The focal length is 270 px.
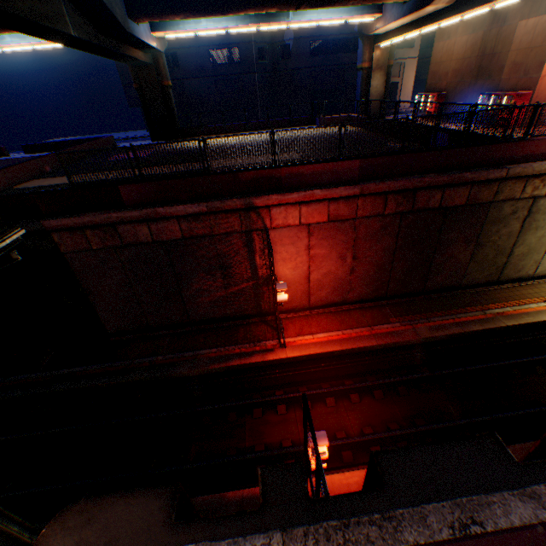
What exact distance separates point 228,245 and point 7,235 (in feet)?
25.0

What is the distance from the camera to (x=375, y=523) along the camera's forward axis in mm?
2432

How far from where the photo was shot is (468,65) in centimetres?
2162

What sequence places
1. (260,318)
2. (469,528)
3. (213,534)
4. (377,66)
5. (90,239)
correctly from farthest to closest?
(377,66) > (260,318) > (90,239) > (213,534) > (469,528)

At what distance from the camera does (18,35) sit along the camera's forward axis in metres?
19.6

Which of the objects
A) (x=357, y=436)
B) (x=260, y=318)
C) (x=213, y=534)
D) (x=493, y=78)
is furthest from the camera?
(x=493, y=78)

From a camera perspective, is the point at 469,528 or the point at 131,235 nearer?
the point at 469,528

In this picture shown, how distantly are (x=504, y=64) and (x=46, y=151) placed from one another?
132 ft

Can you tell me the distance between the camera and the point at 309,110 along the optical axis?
1494 inches

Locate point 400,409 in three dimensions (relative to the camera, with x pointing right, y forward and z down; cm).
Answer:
(504, 1078, 537)

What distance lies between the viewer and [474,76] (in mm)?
21219

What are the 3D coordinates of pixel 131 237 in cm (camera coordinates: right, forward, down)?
(-564, 1090, -141)

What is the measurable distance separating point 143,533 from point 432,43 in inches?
2161

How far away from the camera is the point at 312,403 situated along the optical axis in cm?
1127

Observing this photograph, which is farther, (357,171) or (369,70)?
(369,70)

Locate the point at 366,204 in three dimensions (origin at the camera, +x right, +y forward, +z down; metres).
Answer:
(3.84, 11.23, -2.82)

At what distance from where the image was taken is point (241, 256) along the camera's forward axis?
12.0 m

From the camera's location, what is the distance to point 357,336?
12.5 m

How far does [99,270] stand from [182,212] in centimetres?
459

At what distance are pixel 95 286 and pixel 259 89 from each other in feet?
116

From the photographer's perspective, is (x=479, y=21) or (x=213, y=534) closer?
(x=213, y=534)

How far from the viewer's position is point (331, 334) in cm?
1266

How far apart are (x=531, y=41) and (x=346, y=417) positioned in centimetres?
2475
